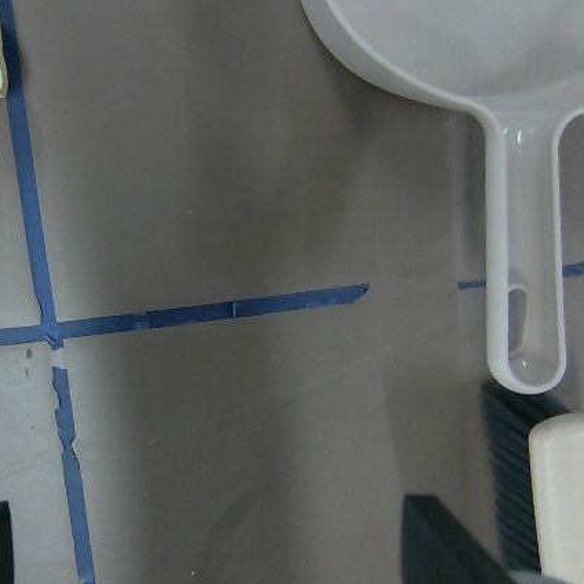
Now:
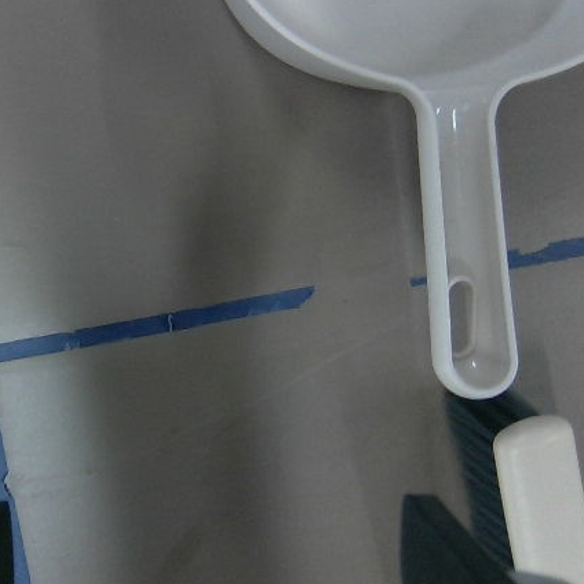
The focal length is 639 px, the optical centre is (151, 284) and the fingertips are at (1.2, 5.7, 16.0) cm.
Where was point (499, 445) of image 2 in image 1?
[534, 437]
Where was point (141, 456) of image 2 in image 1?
[198, 431]
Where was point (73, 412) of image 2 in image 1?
[139, 387]
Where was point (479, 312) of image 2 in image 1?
[531, 317]
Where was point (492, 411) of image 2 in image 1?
[528, 407]
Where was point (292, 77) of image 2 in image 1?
[361, 88]
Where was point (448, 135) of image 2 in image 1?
[513, 155]
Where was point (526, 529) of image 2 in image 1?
[553, 518]
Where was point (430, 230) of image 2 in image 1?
[493, 240]
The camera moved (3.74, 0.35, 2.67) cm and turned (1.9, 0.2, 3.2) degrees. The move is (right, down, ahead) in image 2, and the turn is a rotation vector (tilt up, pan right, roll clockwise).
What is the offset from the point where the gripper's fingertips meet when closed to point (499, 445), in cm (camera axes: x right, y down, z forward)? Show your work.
Same point in image 1: (534, 437)
Lens distortion: small
Corrected for the turn = (534, 437) rotated by (-1.9, -0.2, -3.2) degrees = (543, 437)
Disparity in x = 543 - 499 = 44 px
Pixels from centre = 543 - 151 = 392 px
Depth = (focal length * move right - pixels from centre * move ahead) / disparity = (639 * 3.74 - 392 * 2.67) / 44 = (2389.86 - 1046.64) / 44 = 1343.22 / 44 = 30.5 cm
Right of the camera = (x - centre x) * depth / focal length = (499 - 151) * 30.5 / 639 = 16.6 cm
Down from the camera = (y - centre y) * depth / focal length = (445 - 284) * 30.5 / 639 = 7.7 cm
Offset = (right, down, depth) - fingertips = (16.6, 7.7, 30.5) - (1.2, 5.7, 16.0) = (15.4, 2.0, 14.5) cm
Would closing now pinch that exact spot? no
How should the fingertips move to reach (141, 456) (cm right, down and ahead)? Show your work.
Same point in image 1: (198, 431)
Lens distortion: small
Corrected for the turn = (198, 431) rotated by (-1.9, -0.2, -3.2) degrees = (205, 451)
Disparity in x = 205 - 141 = 64 px
Pixels from centre = 205 - 151 = 54 px
Depth = (focal length * move right - pixels from centre * move ahead) / disparity = (639 * 3.74 - 54 * 2.67) / 64 = (2389.86 - 144.18) / 64 = 2245.68 / 64 = 35.1 cm
Right of the camera = (x - centre x) * depth / focal length = (141 - 151) * 35.1 / 639 = -0.5 cm
Down from the camera = (y - centre y) * depth / focal length = (456 - 284) * 35.1 / 639 = 9.4 cm
Offset = (right, down, depth) - fingertips = (-0.5, 9.4, 35.1) - (1.2, 5.7, 16.0) = (-1.7, 3.7, 19.1) cm
Would closing now pinch that exact spot? no
